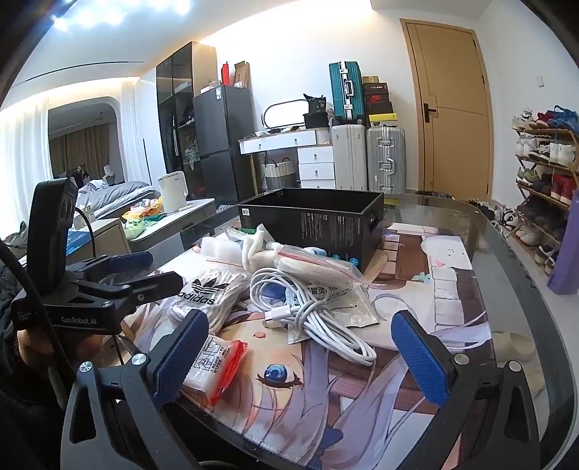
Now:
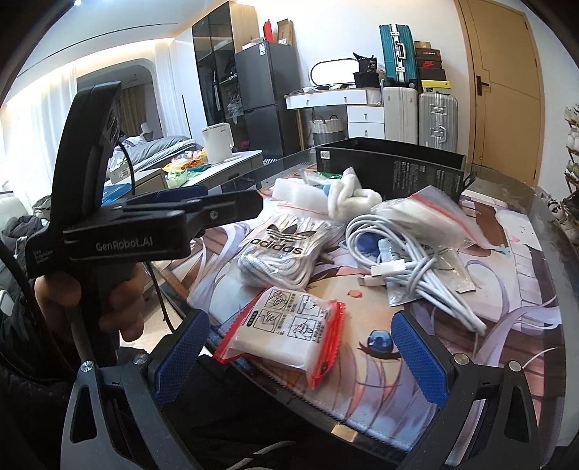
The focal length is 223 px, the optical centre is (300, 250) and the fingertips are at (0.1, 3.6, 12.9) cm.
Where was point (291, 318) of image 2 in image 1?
[198, 354]
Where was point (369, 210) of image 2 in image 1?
[273, 262]
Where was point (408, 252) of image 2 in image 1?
[297, 297]
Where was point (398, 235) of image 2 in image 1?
[291, 283]
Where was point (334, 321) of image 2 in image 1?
[235, 357]
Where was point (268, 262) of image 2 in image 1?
[188, 311]
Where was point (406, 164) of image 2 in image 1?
[310, 215]
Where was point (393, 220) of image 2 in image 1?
[284, 271]
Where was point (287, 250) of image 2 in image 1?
[203, 301]
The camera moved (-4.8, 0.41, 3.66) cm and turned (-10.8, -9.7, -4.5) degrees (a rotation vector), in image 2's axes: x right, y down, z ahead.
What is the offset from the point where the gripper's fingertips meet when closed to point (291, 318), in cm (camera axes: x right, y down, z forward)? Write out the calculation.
In image 1: (198, 354)
Lens distortion: too large to triangulate
Estimated depth ≈ 11.9 cm
Right of the camera ≈ -0.5 cm
Down from the camera ≈ 3.8 cm
Offset = (right, down, depth) − fingertips = (-0.5, 3.8, 11.9) − (0.1, 3.6, 12.9) = (-0.6, 0.2, -1.0) cm
Between the fingers? yes
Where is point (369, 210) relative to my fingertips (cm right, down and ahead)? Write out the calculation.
In image 1: (273, 262)
Lens distortion: small
With the camera's turn undone = (273, 262) rotated by (10.8, 9.7, 4.5) degrees = (312, 219)
Disparity in x = 312 − 369 = -57 px
Pixels from centre = 312 − 300 = 12 px
Depth = (focal length × move right − pixels from centre × move ahead) ÷ disparity = (223 × (-4.8) − 12 × 3.66) ÷ (-57) = (-1070.4 − 43.92) ÷ (-57) = -1114.32 ÷ (-57) = 19.5 cm
Right of the camera ≈ 6.3 cm
Down from the camera ≈ -3.7 cm
Offset = (right, down, depth) − fingertips = (6.3, -3.7, 19.5) − (0.1, 3.6, 12.9) = (6.2, -7.3, 6.6) cm
Between the fingers? no
